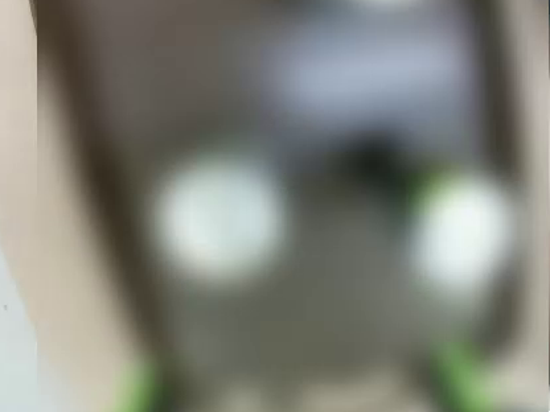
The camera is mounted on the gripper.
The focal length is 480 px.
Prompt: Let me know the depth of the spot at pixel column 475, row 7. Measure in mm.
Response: around 284 mm

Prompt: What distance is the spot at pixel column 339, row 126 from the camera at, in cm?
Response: around 30.4 cm

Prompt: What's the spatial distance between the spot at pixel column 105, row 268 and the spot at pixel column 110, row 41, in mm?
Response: around 158 mm

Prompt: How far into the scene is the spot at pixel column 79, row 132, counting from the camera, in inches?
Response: around 11.6 in

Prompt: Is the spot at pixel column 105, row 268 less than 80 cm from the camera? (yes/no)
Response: yes

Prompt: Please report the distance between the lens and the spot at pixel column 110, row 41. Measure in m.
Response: around 0.280 m

